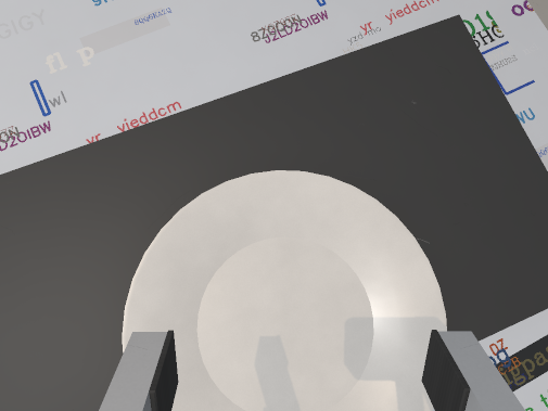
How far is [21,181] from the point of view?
12.14 inches

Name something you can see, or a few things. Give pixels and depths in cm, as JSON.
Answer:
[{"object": "plate", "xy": [290, 324], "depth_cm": 29.1}]

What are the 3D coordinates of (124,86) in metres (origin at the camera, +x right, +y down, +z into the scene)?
(-0.116, -0.092, 0.331)

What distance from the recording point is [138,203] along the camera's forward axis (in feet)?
1.014

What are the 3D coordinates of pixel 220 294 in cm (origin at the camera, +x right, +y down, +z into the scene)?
(-3.7, 6.1, 29.3)

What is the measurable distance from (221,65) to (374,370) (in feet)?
0.829

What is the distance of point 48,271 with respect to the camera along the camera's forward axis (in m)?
0.295

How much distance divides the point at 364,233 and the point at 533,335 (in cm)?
14.2

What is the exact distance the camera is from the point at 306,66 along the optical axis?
0.343m

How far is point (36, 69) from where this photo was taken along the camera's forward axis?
33.1cm

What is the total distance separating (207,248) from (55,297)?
0.108 meters

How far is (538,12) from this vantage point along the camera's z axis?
1.274 meters

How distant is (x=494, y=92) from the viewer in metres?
0.344

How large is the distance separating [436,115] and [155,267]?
0.792 feet

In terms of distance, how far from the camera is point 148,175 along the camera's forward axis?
31.4 centimetres
